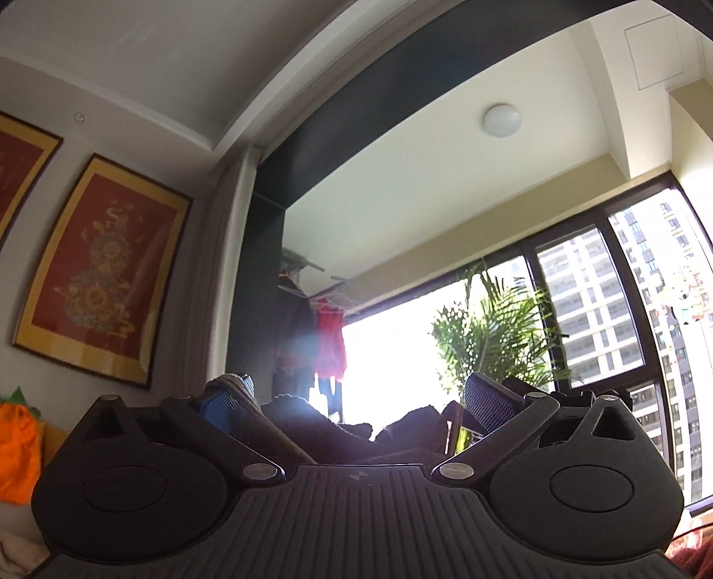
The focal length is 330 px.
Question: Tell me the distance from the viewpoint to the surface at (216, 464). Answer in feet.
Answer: 0.2

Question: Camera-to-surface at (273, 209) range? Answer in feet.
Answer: 6.0

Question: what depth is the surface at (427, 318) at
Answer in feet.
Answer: 8.7

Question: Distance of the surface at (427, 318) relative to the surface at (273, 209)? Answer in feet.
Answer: 4.9

